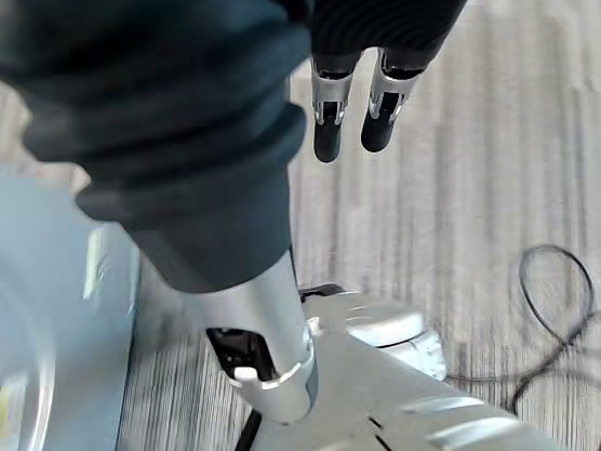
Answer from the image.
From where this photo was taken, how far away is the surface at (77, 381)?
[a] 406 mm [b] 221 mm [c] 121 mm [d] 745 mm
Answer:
a
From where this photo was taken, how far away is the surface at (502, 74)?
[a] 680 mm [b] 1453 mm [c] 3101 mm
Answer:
a
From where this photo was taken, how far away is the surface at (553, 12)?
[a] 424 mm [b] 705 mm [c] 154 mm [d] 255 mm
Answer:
b
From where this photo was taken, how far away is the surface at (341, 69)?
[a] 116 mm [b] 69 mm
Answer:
a
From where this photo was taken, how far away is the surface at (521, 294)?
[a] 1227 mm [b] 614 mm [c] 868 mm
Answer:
b
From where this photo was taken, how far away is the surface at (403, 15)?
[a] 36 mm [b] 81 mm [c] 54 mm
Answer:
b
